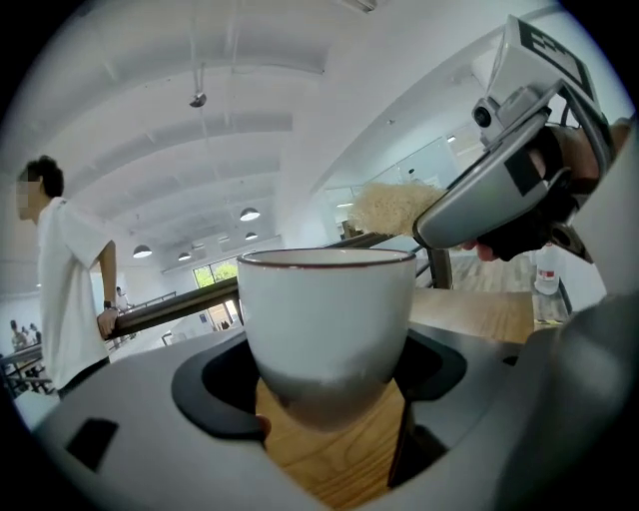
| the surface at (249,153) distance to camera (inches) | 124 |
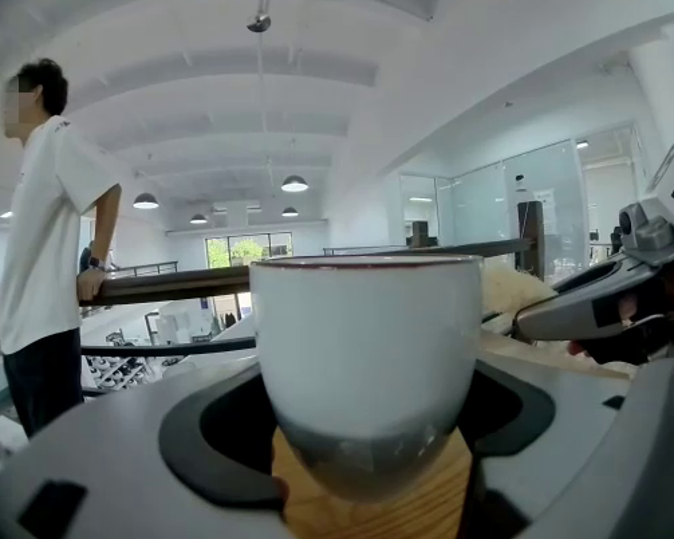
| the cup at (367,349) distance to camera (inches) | 2 |
